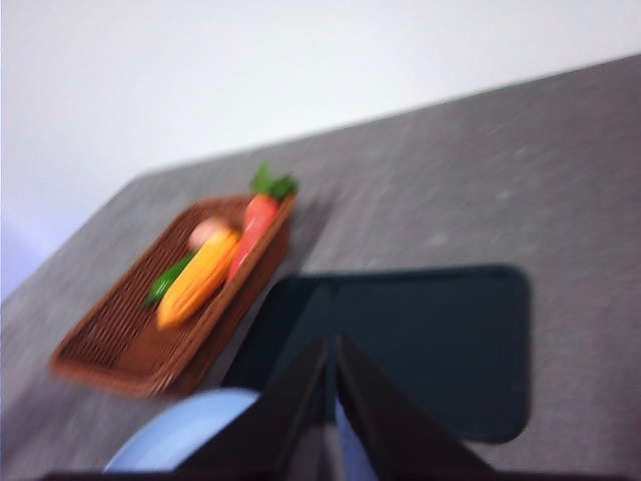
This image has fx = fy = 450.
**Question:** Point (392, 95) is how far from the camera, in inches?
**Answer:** around 29.3 in

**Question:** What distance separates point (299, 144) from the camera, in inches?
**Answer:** around 32.3 in

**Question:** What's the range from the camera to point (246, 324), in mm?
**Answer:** around 492 mm

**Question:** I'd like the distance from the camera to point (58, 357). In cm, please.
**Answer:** around 47.8 cm

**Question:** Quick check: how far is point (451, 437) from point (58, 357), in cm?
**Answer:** around 51.4 cm

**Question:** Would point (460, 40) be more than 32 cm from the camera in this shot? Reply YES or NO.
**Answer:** YES

